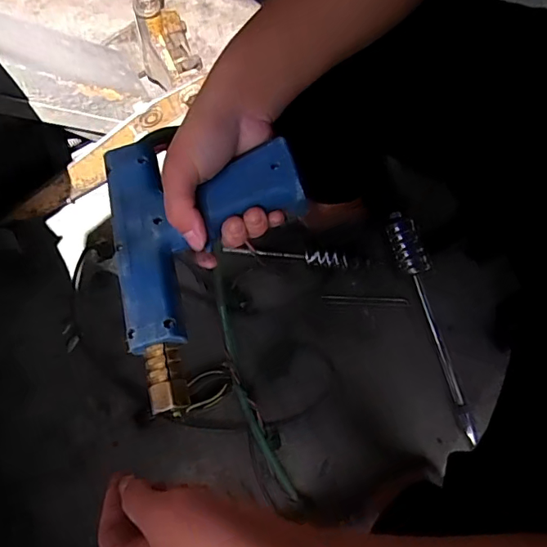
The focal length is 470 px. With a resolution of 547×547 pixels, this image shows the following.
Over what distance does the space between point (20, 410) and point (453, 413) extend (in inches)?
31.87

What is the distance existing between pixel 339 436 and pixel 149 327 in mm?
590

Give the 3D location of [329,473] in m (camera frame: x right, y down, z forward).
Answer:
(0.096, 0.346, 0.804)

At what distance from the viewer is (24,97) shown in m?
0.719

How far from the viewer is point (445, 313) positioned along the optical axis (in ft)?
2.825

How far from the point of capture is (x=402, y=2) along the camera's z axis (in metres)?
0.382

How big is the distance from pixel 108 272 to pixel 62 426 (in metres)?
0.306

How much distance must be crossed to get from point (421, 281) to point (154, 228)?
63.6 centimetres

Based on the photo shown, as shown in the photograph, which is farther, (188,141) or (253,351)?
(253,351)

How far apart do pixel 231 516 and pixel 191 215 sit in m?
0.203

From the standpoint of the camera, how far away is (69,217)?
97.5 centimetres

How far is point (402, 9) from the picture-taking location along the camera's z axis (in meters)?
0.386

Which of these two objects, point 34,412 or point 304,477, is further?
point 34,412

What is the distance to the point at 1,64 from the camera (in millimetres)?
661

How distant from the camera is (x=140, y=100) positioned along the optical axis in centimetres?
83.9

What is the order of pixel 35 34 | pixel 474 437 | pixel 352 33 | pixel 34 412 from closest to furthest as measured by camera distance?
pixel 352 33
pixel 35 34
pixel 474 437
pixel 34 412

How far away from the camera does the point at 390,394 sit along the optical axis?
33.02 inches

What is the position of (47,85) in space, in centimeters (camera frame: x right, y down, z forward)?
(-35.3, -29.4, 72.5)

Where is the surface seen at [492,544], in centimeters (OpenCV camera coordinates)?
(14.2, 17.5, 30.1)

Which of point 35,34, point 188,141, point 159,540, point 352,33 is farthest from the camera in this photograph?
point 35,34

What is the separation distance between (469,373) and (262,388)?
0.372 meters

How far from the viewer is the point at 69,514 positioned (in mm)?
839
